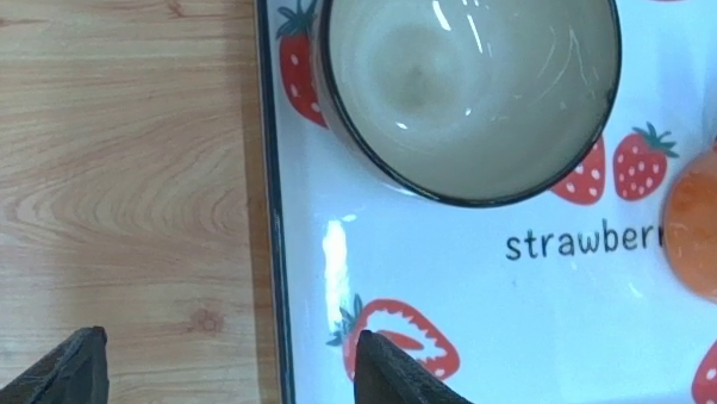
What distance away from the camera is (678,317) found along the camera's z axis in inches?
17.05

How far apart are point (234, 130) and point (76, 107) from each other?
7.1 centimetres

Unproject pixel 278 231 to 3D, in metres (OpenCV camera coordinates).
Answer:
(-0.037, 0.013, 0.343)

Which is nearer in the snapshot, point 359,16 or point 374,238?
point 359,16

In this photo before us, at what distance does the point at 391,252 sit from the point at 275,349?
72mm

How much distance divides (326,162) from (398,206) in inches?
1.63

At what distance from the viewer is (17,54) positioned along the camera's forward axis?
1.050ft

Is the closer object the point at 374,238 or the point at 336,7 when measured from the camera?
the point at 336,7

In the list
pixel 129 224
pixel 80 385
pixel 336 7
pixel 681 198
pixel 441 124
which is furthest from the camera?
pixel 681 198

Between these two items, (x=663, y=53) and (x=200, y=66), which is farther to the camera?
(x=663, y=53)

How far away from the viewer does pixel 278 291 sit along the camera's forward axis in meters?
0.341

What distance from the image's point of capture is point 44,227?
0.320 m

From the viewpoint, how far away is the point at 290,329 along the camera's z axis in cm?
34.6

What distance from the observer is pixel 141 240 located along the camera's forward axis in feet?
1.101

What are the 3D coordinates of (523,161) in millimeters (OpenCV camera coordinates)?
(68, -16, 343)

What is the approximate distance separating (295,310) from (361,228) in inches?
2.00

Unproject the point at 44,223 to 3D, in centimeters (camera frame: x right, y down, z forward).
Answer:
(-13.6, 0.9, 32.0)

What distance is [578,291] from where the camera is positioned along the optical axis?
0.412 meters

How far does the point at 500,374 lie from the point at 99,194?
21.4 centimetres

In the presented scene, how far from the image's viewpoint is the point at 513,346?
15.63 inches

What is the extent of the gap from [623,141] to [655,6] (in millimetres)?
73

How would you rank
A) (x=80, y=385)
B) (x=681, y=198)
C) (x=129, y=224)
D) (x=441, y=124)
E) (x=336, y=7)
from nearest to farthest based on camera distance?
(x=80, y=385)
(x=336, y=7)
(x=129, y=224)
(x=441, y=124)
(x=681, y=198)

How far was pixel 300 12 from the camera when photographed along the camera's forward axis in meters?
0.362
